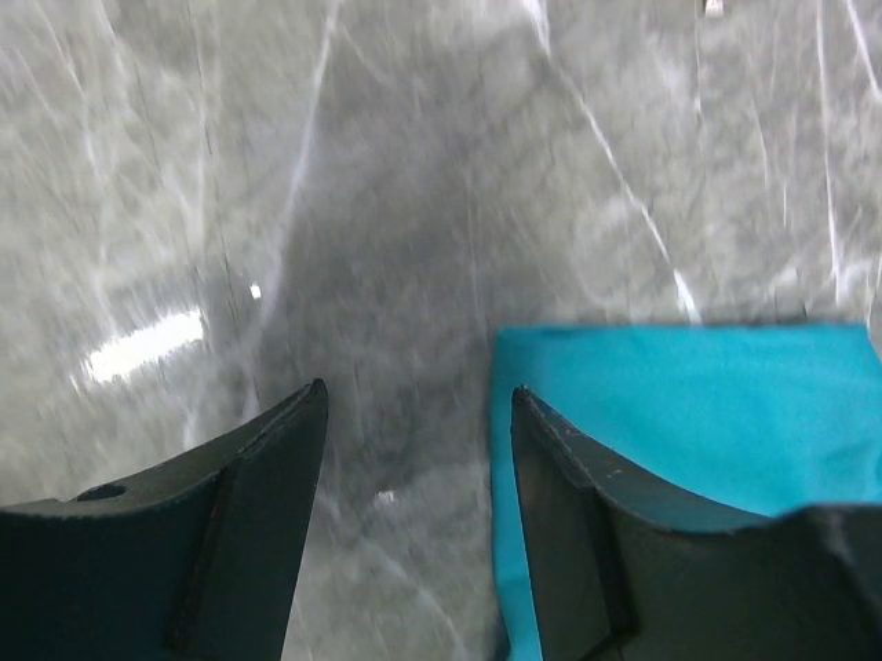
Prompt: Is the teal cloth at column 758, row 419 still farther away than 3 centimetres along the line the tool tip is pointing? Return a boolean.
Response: false

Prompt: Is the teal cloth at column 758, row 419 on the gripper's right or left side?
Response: right

